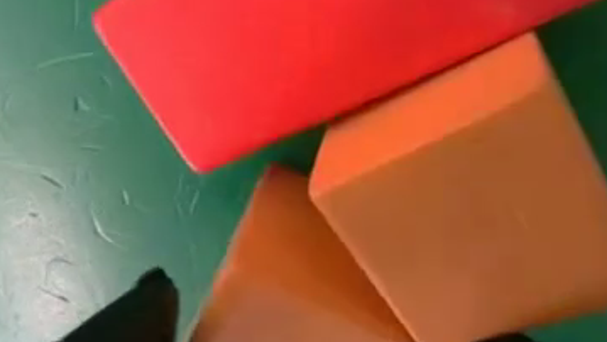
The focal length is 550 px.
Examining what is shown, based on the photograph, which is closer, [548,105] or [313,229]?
[548,105]

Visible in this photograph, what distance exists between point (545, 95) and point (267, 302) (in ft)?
0.146

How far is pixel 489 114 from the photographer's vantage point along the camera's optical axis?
6.4cm

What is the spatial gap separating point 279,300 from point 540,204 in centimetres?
3.6

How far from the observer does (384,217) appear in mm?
70

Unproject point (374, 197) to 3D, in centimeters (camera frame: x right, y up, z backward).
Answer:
(0.8, -0.3, -6.9)

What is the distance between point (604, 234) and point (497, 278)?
1.3cm

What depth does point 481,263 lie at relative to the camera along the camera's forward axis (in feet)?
0.237

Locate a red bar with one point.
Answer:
(362,7)

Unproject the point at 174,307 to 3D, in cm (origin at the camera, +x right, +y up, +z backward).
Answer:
(-2.3, -2.4, -9.3)

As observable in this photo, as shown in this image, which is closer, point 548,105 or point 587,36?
point 548,105

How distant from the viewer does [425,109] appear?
7.2 cm

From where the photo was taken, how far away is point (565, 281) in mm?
73

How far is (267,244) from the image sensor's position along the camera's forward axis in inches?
3.32

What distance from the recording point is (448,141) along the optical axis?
65 millimetres

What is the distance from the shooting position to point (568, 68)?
102mm
